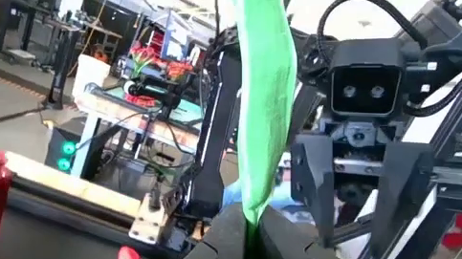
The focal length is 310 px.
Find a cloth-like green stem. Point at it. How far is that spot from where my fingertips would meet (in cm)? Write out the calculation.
Where the fingertips would meet: at (249, 219), depth ≈ 11.0 cm
Cloth-like green stem: at (259, 105), depth ≈ 8.9 cm
Ahead = object depth − fingertip depth = 8.9 − 11.0 = -2.1 cm
Right of the fingertips ≈ 0.1 cm
Down from the fingertips ≈ -3.6 cm
Total distance = √(ahead² + right² + down²) = √((-2.1)² + 0.1² + (-3.6)²) = 4.2 cm
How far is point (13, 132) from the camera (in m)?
2.76
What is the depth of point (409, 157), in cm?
20.5
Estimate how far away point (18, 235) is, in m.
0.47
